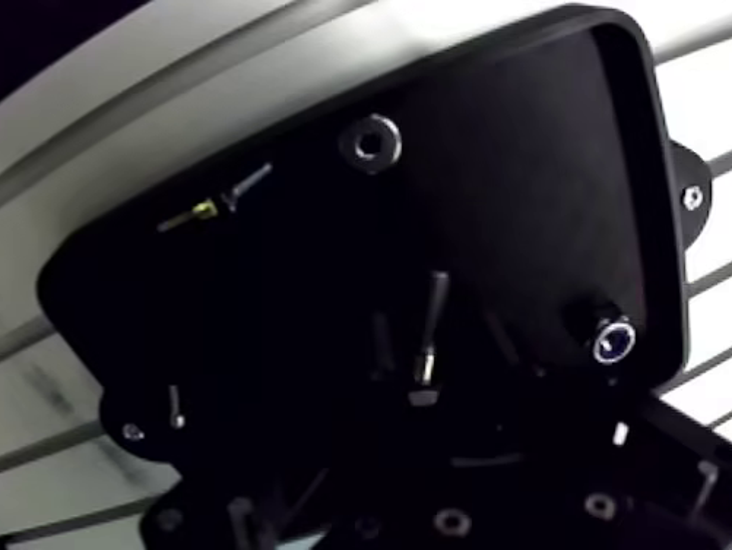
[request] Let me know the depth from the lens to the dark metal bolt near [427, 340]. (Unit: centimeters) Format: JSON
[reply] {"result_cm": 18.0}
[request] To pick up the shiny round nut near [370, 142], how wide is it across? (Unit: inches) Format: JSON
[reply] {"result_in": 0.7}
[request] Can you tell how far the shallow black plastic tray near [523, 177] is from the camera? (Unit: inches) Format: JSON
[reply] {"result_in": 6.4}
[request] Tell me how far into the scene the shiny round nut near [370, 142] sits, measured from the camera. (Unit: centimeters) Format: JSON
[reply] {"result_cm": 15.6}
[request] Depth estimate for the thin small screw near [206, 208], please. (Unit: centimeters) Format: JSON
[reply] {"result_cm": 15.8}
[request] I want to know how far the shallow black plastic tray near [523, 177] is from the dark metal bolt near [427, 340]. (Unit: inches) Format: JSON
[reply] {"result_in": 2.4}
